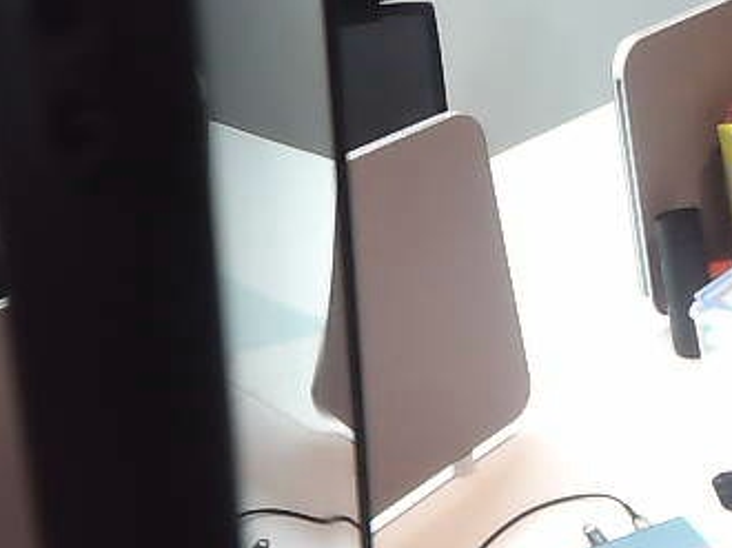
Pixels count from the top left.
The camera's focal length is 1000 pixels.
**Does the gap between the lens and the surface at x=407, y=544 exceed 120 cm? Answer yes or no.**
no

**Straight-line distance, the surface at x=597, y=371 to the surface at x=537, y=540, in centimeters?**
Around 29 cm.

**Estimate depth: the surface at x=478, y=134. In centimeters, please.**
Close to 92 cm.

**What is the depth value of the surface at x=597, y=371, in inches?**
Roughly 44 in.

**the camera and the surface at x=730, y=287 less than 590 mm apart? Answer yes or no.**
no

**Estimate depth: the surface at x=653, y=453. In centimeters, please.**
Looks like 95 cm.

